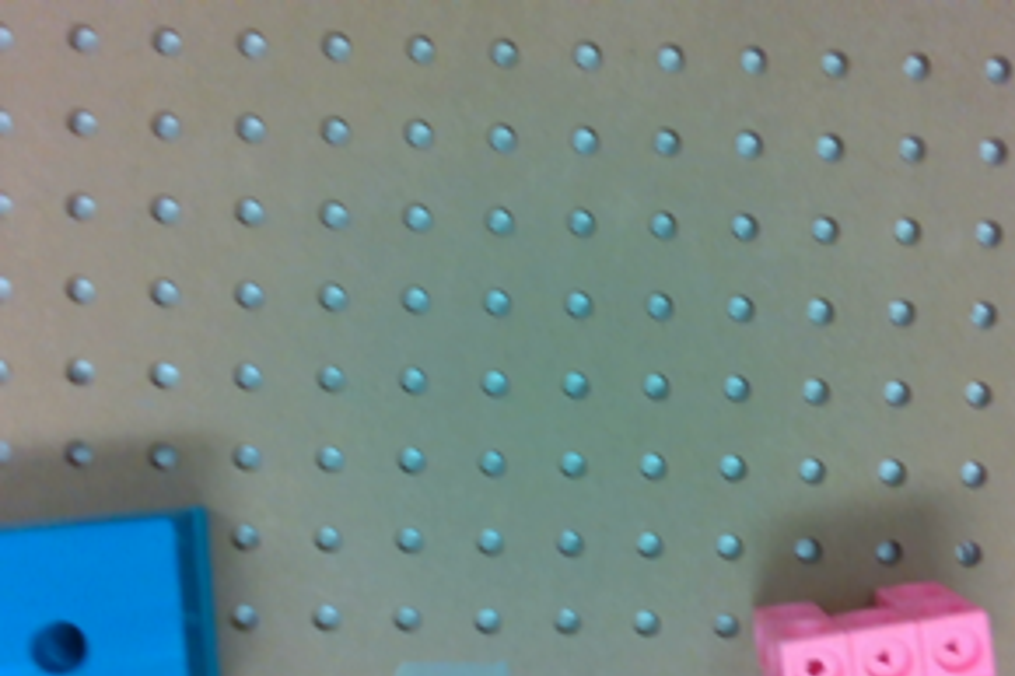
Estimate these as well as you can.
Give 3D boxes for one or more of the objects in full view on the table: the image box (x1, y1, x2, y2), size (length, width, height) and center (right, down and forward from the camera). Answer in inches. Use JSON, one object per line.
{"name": "pink toy block", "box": [752, 602, 830, 669], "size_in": [0.9, 0.5, 0.8], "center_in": [3.3, 3.5, 12.7]}

